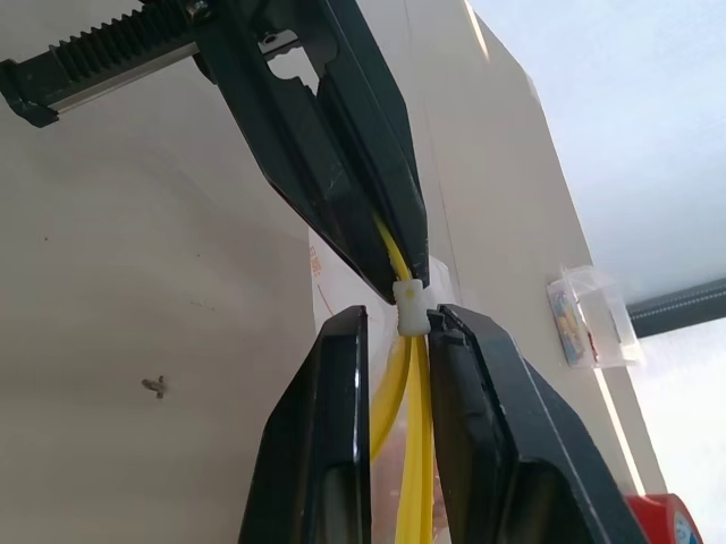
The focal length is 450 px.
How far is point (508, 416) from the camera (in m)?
0.060
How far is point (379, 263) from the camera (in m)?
0.104
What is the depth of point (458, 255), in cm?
32.9
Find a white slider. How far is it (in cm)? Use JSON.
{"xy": [410, 306], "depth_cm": 9.1}
